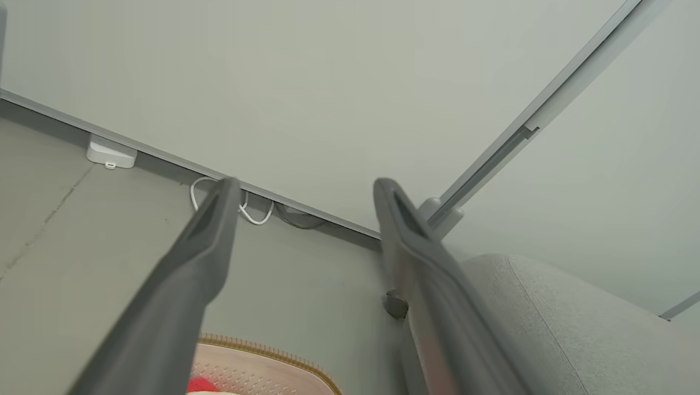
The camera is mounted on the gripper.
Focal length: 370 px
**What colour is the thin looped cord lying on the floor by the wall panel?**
White

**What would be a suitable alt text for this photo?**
Two dark gripper fingers reach out over a grey floor beside a pale wall panel, with a light grey upholstered piece at the right.

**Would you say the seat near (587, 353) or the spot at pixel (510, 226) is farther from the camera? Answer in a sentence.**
Between the seat near (587, 353) and the spot at pixel (510, 226), the object deeper in the scene is the spot at pixel (510, 226).

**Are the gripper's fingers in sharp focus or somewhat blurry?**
They look somewhat blurry.

